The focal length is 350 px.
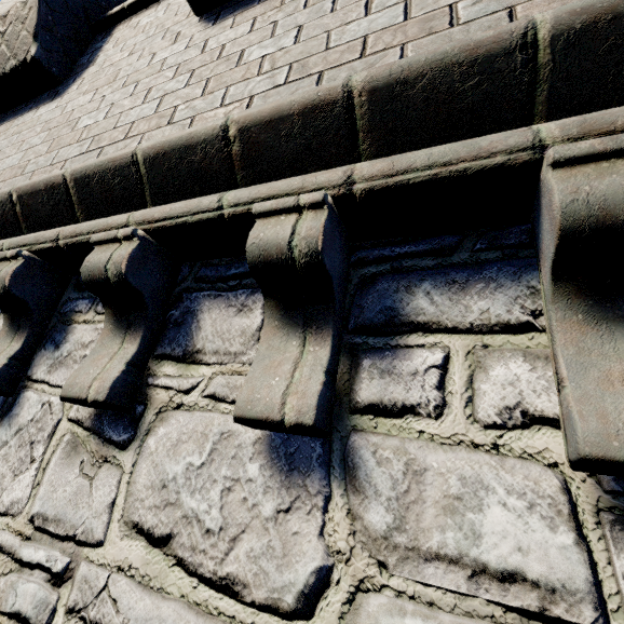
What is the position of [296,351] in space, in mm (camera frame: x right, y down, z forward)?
(-62, 150, 1318)

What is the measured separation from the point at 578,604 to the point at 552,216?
3.19 feet

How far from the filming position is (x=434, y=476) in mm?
1065

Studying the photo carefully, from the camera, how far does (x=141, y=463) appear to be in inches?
58.0

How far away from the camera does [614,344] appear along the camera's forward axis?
0.96m

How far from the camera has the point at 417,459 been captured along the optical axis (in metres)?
1.10

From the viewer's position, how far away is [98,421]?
1672 millimetres

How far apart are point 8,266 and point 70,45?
267 centimetres

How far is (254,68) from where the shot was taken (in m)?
1.85

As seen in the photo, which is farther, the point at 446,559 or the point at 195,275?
the point at 195,275

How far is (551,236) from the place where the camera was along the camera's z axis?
1.01 metres

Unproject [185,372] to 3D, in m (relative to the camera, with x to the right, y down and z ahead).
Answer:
(-0.59, 0.28, 1.60)

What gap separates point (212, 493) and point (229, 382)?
42cm

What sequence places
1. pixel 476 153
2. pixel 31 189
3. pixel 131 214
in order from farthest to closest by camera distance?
pixel 31 189, pixel 131 214, pixel 476 153

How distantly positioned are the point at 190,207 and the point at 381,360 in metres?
1.12

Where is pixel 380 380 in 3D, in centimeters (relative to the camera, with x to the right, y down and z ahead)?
(24, 25, 125)

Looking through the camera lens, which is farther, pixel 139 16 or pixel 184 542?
pixel 139 16

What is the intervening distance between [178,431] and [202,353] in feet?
1.15

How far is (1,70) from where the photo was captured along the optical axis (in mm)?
3180

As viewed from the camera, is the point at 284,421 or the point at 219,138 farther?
the point at 219,138

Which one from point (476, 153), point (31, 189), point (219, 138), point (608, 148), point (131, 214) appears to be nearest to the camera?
point (608, 148)

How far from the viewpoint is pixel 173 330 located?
175cm

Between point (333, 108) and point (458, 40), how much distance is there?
1.59 ft
